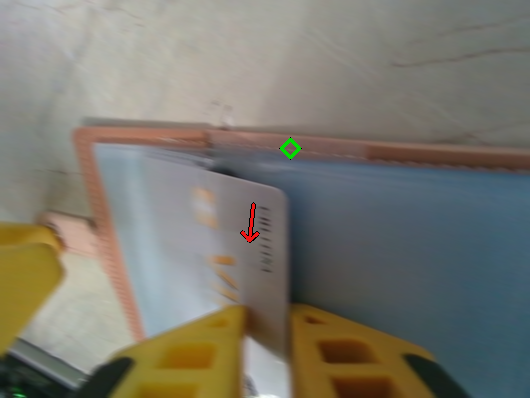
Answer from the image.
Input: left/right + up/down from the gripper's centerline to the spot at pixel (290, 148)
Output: right: 0.6 centimetres, up: 4.8 centimetres
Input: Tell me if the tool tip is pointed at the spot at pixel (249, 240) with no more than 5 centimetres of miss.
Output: yes
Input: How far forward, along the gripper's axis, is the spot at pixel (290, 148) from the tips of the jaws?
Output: approximately 1.1 centimetres
